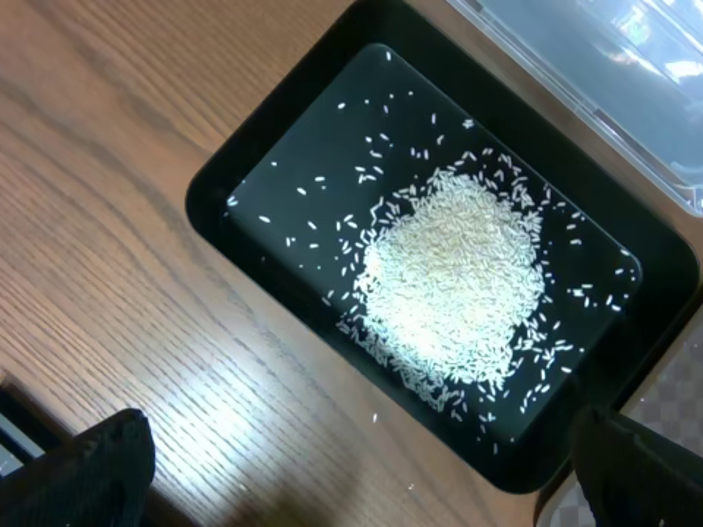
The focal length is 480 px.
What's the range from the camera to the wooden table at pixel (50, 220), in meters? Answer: About 0.311 meters
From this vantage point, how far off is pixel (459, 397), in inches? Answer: About 12.1 inches
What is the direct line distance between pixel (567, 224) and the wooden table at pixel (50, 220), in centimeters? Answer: About 34.2 centimeters
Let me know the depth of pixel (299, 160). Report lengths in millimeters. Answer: About 316 millimeters
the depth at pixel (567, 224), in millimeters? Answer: About 318 millimeters
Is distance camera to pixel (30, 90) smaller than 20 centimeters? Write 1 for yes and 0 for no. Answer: 0
